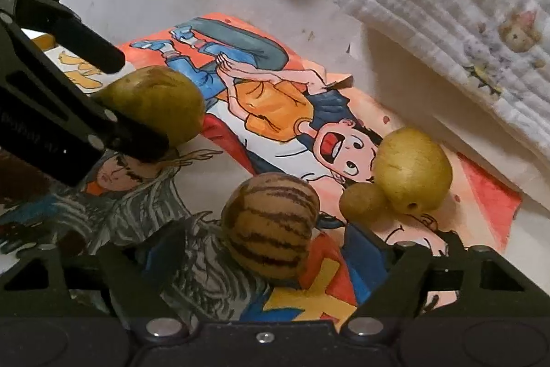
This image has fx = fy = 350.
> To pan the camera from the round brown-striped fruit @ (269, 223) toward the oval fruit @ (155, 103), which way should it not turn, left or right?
right
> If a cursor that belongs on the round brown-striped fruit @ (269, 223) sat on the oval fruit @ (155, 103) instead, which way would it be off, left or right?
left
